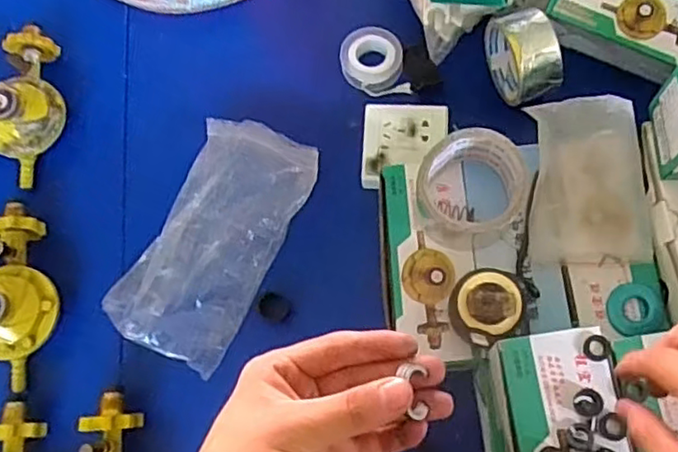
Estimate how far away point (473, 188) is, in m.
0.509
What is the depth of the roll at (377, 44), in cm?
68.4
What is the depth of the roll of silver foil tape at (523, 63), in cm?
64.4
